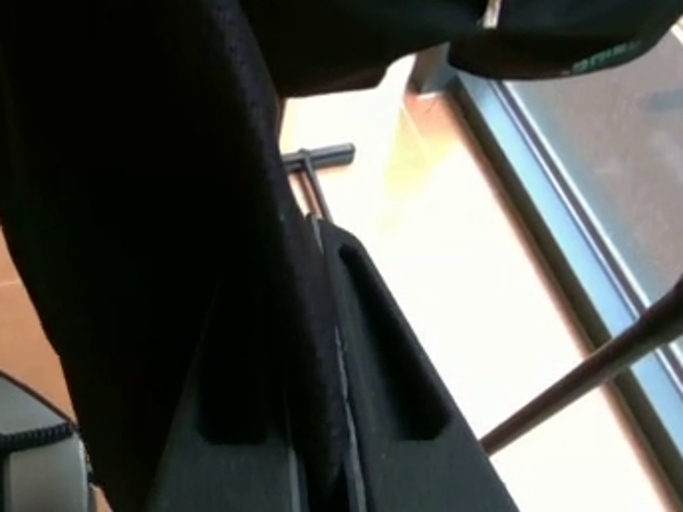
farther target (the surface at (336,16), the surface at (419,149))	surface at (419,149)
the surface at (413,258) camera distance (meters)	1.28
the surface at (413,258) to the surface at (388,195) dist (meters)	0.15
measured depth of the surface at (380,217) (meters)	1.32
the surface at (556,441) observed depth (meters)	1.15
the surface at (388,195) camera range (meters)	1.35
